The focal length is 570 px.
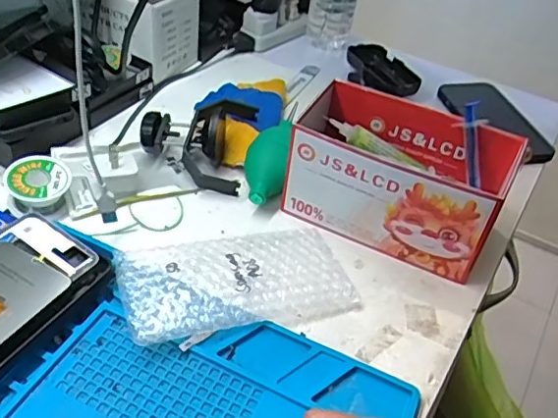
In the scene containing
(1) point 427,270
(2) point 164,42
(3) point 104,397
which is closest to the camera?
(3) point 104,397

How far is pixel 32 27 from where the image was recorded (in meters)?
0.622

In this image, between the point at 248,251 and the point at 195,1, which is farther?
the point at 195,1

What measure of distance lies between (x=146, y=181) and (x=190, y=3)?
275mm

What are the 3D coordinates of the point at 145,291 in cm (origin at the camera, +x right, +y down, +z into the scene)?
(-9.8, 6.1, 41.4)

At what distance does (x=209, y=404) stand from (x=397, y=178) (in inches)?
8.48

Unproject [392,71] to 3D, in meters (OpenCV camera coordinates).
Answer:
(0.145, -0.177, 0.739)

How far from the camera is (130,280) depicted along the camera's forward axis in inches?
16.69

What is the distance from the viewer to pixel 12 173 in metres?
0.480

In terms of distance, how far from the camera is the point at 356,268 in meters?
0.479

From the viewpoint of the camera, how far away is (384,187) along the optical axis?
1.481 ft

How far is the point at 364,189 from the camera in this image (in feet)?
1.521

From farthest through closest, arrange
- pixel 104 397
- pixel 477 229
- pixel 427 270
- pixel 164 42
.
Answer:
pixel 164 42, pixel 427 270, pixel 477 229, pixel 104 397

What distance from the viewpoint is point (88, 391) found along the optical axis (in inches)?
14.51

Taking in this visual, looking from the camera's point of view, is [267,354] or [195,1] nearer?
[267,354]

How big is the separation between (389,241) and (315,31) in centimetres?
44.6

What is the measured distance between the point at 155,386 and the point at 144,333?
1.41 inches

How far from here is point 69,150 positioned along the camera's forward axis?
21.26 inches

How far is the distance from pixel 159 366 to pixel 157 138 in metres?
0.246

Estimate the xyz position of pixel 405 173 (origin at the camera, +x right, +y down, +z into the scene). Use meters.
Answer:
(0.095, -0.027, 0.434)

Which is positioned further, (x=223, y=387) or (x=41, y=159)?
(x=41, y=159)

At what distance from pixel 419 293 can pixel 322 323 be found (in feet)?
0.293

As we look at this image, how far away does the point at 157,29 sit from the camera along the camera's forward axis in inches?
25.55
